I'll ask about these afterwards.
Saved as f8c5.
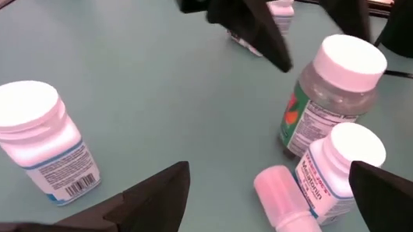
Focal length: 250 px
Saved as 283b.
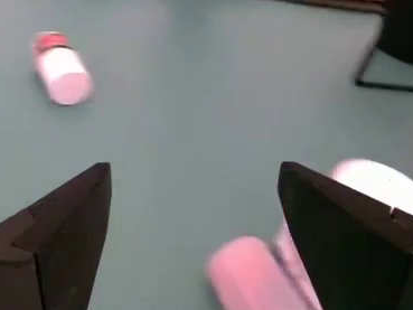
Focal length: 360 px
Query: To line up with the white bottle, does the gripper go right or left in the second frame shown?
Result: Left.
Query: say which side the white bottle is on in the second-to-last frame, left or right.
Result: Left.
